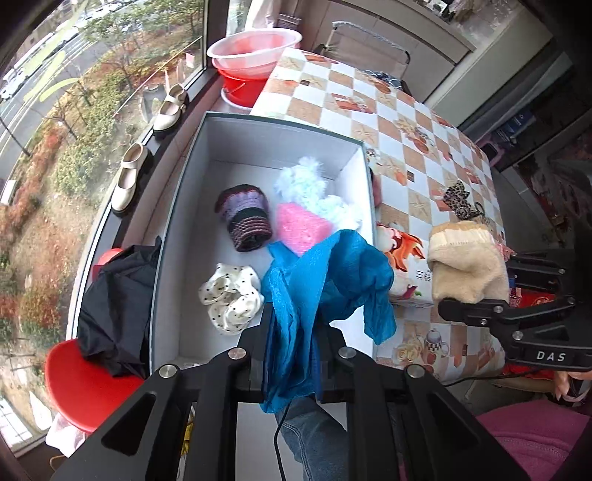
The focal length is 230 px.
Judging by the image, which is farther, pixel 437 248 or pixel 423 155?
pixel 423 155

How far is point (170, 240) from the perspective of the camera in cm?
18.5

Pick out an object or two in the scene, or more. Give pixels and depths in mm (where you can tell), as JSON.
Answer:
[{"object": "box", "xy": [178, 207], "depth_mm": 193}, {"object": "blue cloth", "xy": [326, 281]}]

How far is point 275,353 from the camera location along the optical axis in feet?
0.30

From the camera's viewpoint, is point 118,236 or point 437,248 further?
point 118,236

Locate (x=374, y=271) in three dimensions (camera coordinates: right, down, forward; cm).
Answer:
(4.7, 1.1, 12.1)

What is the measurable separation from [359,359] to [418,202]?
411 millimetres

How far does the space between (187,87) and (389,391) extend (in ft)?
3.92

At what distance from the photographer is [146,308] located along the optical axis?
1.216ft

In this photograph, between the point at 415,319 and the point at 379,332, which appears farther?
the point at 415,319

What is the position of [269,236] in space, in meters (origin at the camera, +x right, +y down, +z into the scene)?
(-0.023, -0.018, 0.255)

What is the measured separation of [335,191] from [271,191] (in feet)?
0.33

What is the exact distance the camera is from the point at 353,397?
0.06 m

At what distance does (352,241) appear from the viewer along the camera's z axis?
0.11m

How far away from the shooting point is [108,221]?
56.0cm

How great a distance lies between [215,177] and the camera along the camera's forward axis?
0.30 metres

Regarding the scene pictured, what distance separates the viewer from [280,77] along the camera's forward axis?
393 mm

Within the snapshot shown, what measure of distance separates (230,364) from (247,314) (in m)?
0.15
